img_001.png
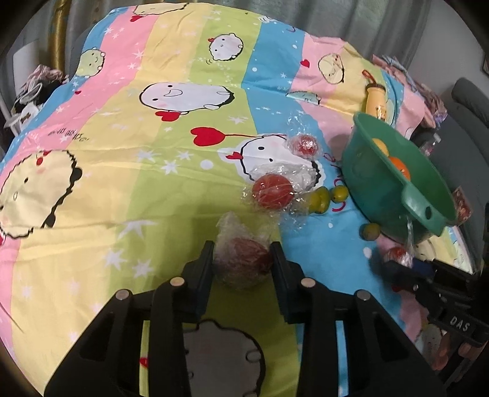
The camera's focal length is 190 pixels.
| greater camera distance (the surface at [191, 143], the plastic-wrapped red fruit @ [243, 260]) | the surface at [191, 143] |
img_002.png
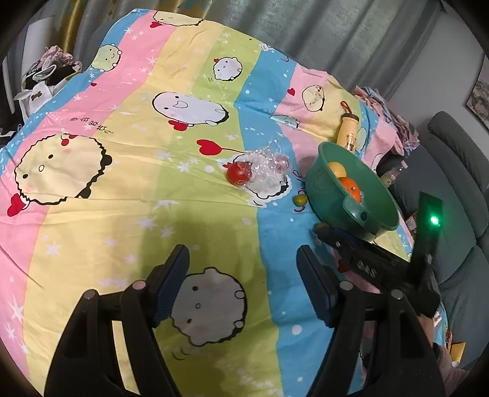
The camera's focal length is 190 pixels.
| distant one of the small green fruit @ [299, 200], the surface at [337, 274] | the small green fruit @ [299, 200] |
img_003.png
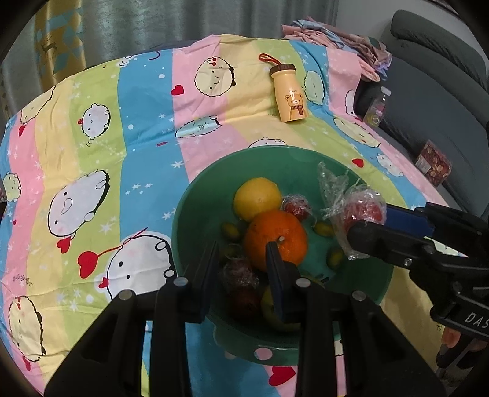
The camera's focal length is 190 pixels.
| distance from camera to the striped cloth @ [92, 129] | 10.9 inches |
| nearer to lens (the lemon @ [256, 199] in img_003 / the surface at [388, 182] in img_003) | the lemon @ [256, 199] in img_003 |
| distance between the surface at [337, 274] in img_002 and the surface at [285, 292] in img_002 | 3.7 inches |
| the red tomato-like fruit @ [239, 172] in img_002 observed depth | 9.5 inches |
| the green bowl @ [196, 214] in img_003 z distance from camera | 7.2 inches |
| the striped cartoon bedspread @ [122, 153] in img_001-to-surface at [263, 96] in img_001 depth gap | 7.2 inches |
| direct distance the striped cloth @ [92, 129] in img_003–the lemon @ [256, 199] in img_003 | 14.9 inches |
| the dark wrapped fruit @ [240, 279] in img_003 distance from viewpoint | 6.6 inches |
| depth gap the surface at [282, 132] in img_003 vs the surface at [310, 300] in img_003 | 12.1 inches |
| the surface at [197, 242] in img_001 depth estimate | 5.0 inches |
